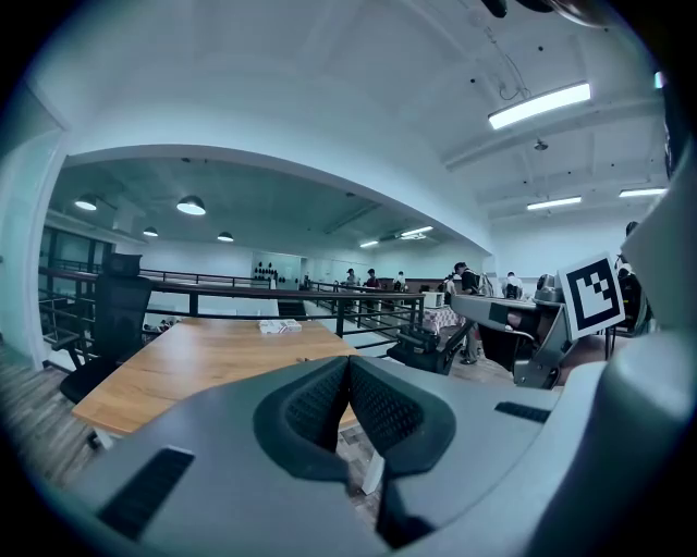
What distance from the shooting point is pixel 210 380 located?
427 mm

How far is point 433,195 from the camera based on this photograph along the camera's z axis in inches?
115.63

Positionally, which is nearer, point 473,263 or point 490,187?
point 490,187

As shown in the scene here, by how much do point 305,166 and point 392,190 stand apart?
1335 mm

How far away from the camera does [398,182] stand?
7.862 feet

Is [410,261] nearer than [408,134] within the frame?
No

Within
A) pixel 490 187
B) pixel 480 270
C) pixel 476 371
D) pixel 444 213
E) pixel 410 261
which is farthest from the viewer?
pixel 410 261

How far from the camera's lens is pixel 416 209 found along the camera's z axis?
8.441 feet

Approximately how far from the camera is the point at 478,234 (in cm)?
409.7

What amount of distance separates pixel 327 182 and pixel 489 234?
19.414 ft

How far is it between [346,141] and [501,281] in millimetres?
6385

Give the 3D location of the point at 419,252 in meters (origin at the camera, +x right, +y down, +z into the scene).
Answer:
(2.950, -1.093, 6.706)

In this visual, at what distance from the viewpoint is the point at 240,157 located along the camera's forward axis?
1.361 m

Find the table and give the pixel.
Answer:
(184, 366)

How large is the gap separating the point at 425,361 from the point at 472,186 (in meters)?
5.109

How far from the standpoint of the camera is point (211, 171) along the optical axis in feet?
10.967

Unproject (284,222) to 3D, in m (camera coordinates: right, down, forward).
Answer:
(-2.888, -2.452, 6.711)

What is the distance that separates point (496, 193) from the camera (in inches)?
151.41
